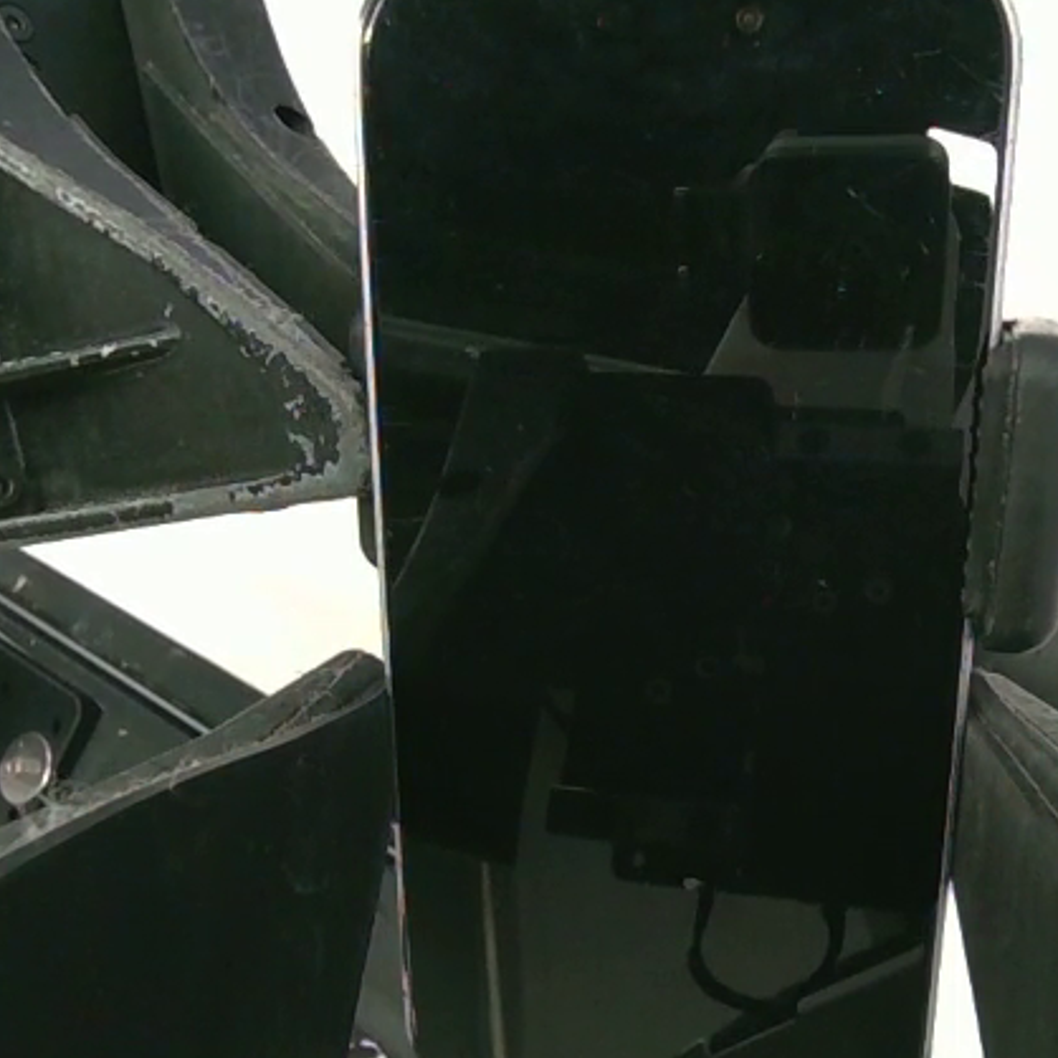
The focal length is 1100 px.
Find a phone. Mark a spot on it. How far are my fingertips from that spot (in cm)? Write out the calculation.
Where the fingertips would meet: at (669, 684), depth ≈ 14.9 cm
Phone: at (684, 218), depth ≈ 11.1 cm
Ahead = object depth - fingertip depth = 11.1 - 14.9 = -3.8 cm
Right of the fingertips ≈ 0.2 cm
Down from the fingertips ≈ -5.2 cm
Straight-line distance = sqrt(ahead^2 + right^2 + down^2) = sqrt((-3.8)^2 + 0.2^2 + (-5.2)^2) = 6.4 cm
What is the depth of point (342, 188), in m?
0.177
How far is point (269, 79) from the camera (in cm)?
18.9
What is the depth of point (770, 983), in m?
0.133
